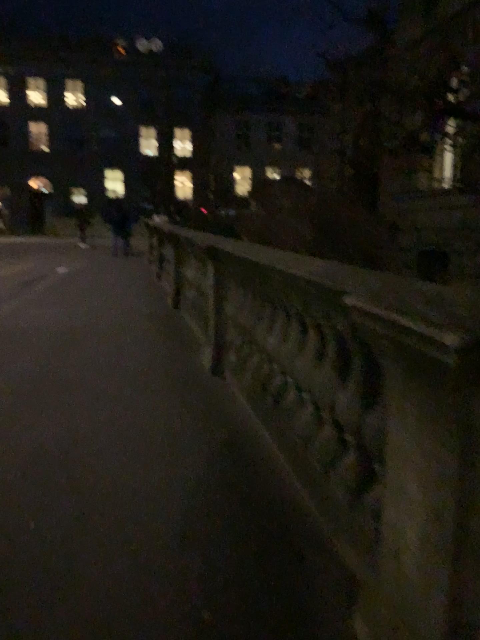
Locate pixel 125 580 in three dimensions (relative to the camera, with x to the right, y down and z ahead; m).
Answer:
(-0.41, 0.97, 1.95)

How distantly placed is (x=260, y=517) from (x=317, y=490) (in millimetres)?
281

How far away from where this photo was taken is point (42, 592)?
1896 mm

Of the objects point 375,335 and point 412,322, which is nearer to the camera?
point 412,322

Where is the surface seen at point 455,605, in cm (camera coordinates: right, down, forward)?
(50, 68, 125)

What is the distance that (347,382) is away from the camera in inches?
88.7

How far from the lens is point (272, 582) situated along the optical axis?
75.8 inches

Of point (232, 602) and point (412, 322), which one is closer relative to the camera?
point (412, 322)

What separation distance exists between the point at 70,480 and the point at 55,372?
201 centimetres

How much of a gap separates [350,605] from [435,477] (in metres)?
0.78

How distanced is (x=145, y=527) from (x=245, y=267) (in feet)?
6.06

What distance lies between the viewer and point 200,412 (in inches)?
142

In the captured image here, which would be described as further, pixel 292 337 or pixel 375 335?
pixel 292 337

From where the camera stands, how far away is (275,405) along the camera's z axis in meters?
3.16

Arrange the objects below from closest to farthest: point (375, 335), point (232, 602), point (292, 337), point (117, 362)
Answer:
point (375, 335), point (232, 602), point (292, 337), point (117, 362)

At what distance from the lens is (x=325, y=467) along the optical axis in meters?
2.38

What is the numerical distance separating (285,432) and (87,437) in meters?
1.20

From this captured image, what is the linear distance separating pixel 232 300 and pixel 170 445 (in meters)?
1.40

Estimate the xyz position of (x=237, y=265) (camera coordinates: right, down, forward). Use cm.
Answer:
(-1, -34, 380)

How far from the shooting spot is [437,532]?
1.29 m

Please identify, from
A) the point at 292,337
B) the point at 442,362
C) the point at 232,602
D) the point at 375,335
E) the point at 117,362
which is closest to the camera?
the point at 442,362

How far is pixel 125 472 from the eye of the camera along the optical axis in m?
2.77

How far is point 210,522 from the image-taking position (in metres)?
2.31
